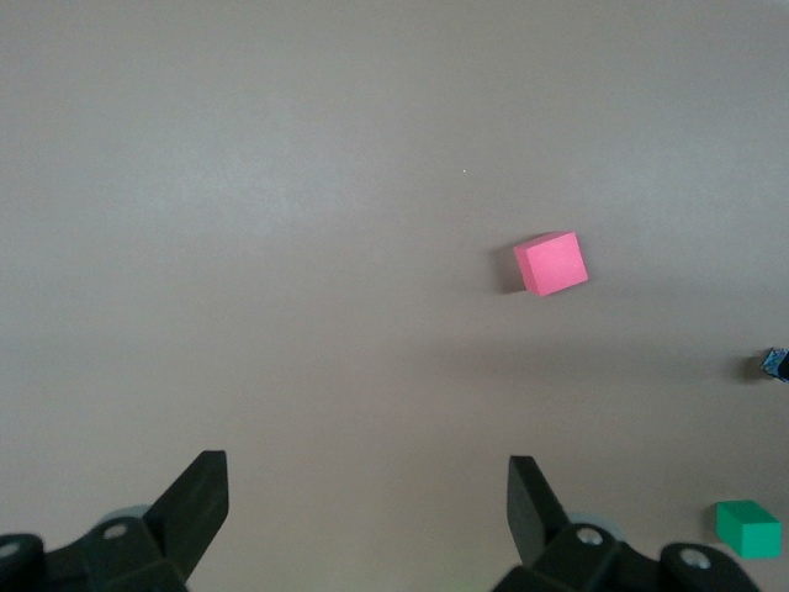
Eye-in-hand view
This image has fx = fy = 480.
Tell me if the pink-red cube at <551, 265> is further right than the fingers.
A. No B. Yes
B

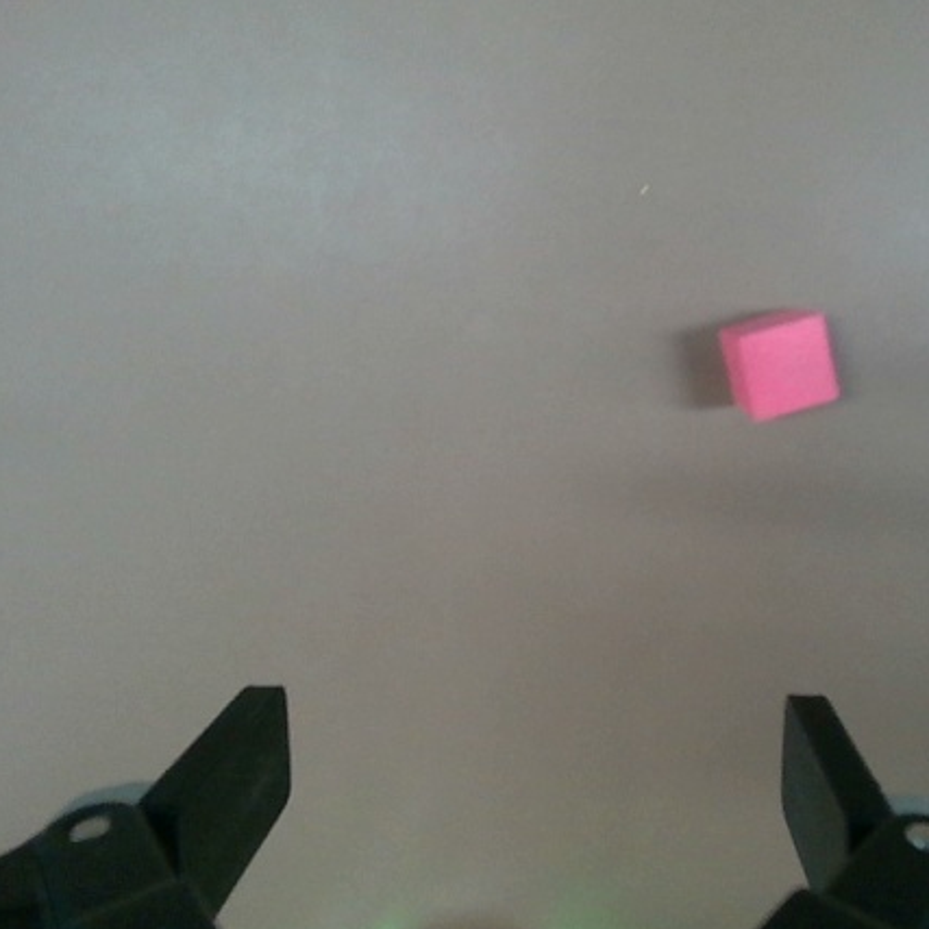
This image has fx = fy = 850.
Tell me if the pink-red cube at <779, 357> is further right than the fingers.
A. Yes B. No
A

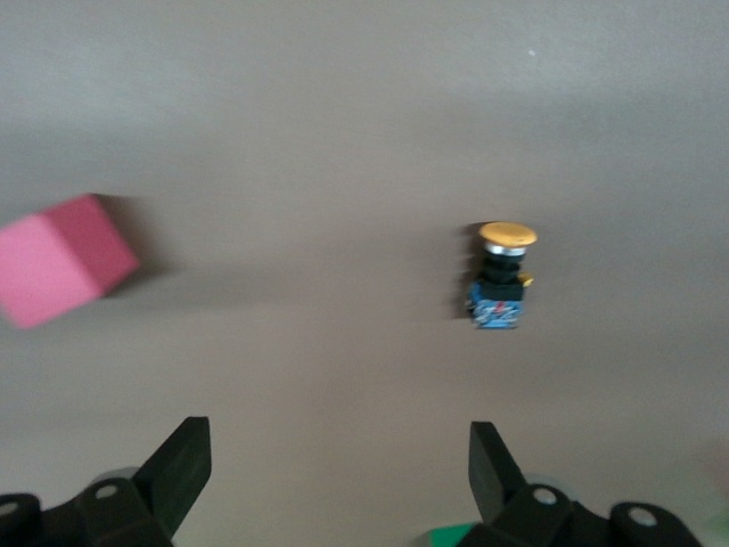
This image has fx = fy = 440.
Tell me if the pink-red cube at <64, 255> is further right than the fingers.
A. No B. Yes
A

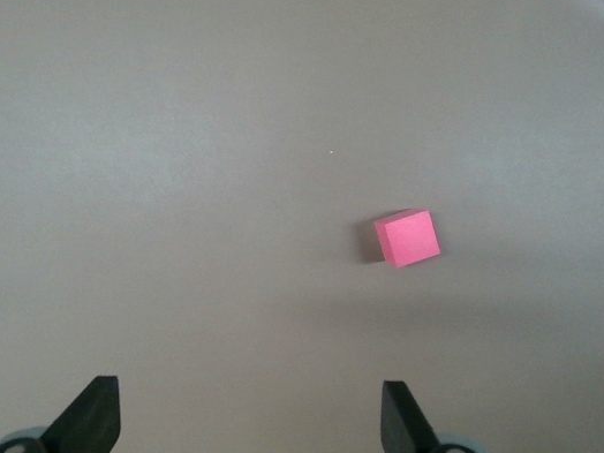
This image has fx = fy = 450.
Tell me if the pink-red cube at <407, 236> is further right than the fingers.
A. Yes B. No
A

